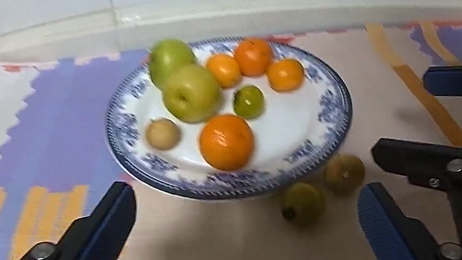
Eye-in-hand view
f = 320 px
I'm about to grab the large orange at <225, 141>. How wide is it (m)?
Around 0.038 m.
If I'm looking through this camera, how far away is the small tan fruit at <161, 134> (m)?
Around 0.243 m.
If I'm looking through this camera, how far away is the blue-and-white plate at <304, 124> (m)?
Around 0.268 m.
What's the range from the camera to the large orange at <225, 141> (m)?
Around 0.217 m.
